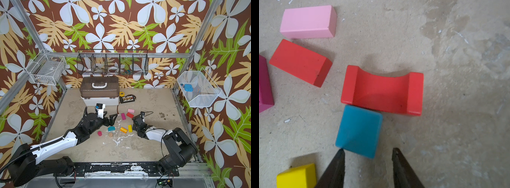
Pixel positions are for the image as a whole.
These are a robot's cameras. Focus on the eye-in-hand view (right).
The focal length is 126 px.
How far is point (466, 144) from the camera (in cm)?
10.4
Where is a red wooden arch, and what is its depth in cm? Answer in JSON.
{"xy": [382, 91], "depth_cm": 10.6}
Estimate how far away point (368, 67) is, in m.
0.133
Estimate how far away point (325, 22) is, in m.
0.135
